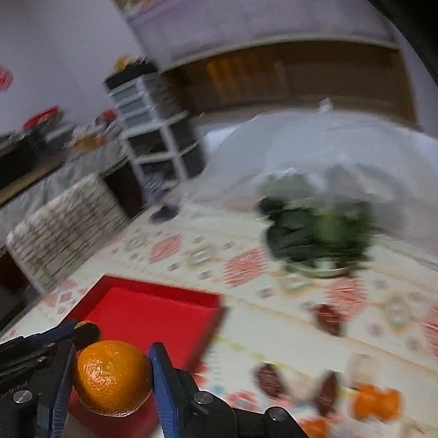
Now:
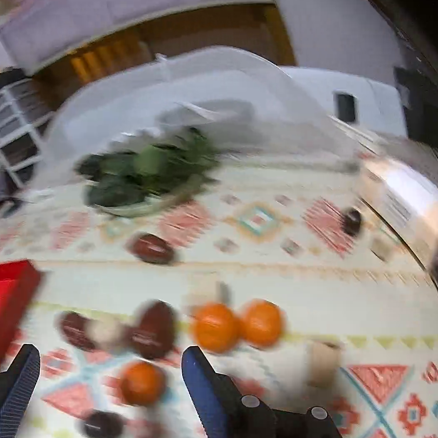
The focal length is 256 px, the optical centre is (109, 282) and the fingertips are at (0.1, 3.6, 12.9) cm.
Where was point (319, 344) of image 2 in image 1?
[413, 426]
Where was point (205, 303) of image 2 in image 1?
[364, 382]
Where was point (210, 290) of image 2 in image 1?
[368, 372]
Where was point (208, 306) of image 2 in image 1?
[366, 385]
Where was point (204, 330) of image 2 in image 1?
[362, 403]
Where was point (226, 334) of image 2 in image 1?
[371, 408]
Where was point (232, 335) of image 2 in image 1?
[372, 409]
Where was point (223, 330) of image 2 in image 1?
[371, 405]
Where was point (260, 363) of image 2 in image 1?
[379, 431]
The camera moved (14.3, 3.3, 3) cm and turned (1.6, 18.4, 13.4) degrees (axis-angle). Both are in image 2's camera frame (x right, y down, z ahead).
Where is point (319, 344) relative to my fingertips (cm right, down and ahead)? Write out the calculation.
In image 1: (413, 426)
Lens distortion: too large to triangulate
Depth ≈ 14.0 cm
Right of the camera ≈ 15.8 cm
Down from the camera ≈ 4.7 cm
Offset = (right, down, depth) − fingertips = (15.8, 4.7, 14.0) − (0.1, 3.6, 12.9) = (15.7, 1.1, 1.1) cm
Is that point where the fingertips would close? no
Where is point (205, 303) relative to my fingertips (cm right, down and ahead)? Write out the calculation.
In image 1: (364, 382)
Lens distortion: too large to triangulate
Depth ≈ 18.4 cm
Right of the camera ≈ 7.3 cm
Down from the camera ≈ 1.6 cm
Offset = (right, down, depth) − fingertips = (7.3, 1.6, 18.4) − (0.1, 3.6, 12.9) = (7.2, -2.0, 5.5) cm
Is that point where the fingertips would close? no
